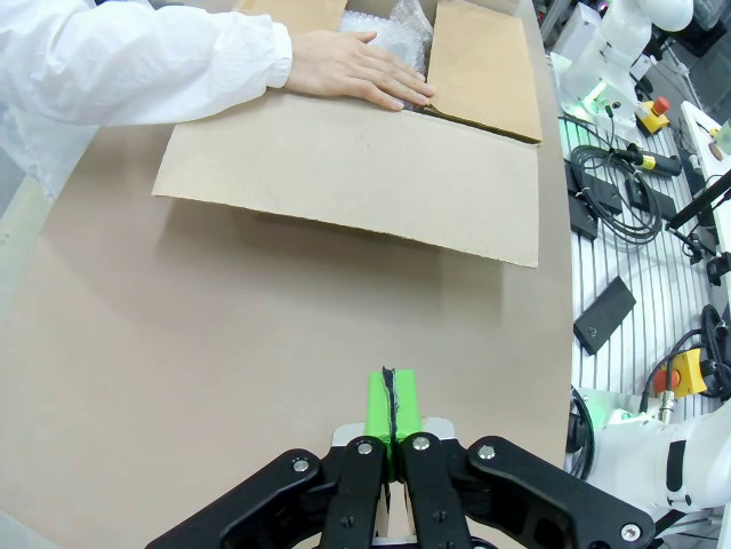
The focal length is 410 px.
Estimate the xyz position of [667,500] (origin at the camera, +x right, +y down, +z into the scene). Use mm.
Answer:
(344, 250, 326)

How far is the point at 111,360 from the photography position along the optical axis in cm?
32.4

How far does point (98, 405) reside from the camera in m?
0.31

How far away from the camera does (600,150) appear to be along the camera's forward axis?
0.74 meters

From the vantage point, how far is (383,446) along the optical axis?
0.345 feet

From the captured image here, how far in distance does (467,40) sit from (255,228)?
33.2 cm

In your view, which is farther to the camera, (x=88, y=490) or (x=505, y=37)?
(x=505, y=37)

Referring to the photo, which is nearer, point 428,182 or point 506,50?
point 428,182

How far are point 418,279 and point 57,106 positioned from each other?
1.250 ft

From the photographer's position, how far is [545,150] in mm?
516

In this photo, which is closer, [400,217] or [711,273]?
[400,217]

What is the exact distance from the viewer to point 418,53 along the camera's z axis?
0.43 meters

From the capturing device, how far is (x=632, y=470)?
15.40 inches

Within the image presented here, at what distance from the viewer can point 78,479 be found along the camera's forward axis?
0.28 m

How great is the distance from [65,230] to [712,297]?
1127 millimetres

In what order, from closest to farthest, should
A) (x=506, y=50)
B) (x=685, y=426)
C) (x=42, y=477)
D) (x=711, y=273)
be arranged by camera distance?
(x=42, y=477), (x=685, y=426), (x=506, y=50), (x=711, y=273)

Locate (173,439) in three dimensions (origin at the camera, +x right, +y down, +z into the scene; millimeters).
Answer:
(-162, 137, 310)

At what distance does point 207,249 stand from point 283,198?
0.360ft

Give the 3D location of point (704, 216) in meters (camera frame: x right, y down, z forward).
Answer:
(0.826, -0.151, 0.751)

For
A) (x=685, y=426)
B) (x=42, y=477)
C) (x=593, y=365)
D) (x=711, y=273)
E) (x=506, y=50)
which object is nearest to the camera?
(x=42, y=477)

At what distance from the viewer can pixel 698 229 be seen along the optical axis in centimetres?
73.7

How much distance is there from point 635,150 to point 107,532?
106.2 centimetres

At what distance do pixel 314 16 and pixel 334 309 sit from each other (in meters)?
0.32
